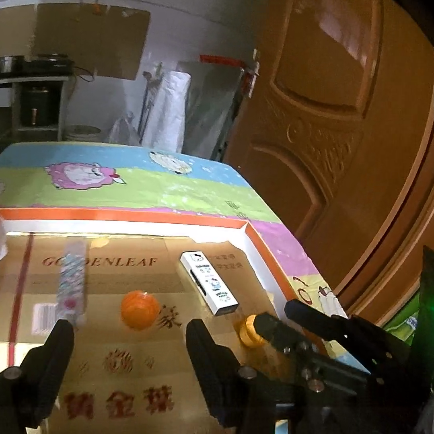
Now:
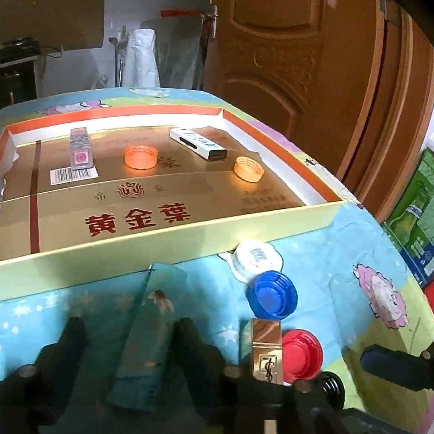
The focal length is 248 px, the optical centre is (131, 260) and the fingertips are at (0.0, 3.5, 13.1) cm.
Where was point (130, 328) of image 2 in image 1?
out of view
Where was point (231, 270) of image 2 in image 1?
out of view
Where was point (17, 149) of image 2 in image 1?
[6, 238]
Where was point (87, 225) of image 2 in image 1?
[65, 404]
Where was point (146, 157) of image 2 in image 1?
[144, 314]
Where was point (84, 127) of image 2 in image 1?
[84, 236]
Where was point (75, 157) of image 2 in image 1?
[64, 301]
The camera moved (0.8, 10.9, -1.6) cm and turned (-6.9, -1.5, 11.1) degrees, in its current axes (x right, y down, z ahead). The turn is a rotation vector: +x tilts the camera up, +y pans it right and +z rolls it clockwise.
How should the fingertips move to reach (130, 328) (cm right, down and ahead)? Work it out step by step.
Match in image 1: out of view, so can't triangulate
Estimated depth ≈ 12.5 cm
Right of the camera ≈ -0.1 cm
Down from the camera ≈ 3.6 cm
From the fingertips = (right, down, depth) − fingertips = (-0.1, 3.6, 12.5) − (0.0, 3.5, 13.1) = (-0.1, 0.1, -0.6) cm
If I closed now, would that point be between the fingertips? yes
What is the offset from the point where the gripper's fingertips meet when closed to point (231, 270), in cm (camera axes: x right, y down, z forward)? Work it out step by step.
Match in image 1: out of view, so can't triangulate
Estimated depth ≈ 15.0 cm
Right of the camera ≈ 6.4 cm
Down from the camera ≈ 0.7 cm
From the fingertips = (right, down, depth) − fingertips = (6.4, 0.7, 15.0) − (0.0, 3.5, 13.1) = (6.4, -2.8, 1.9) cm
If I closed now, would that point be between the fingertips? no
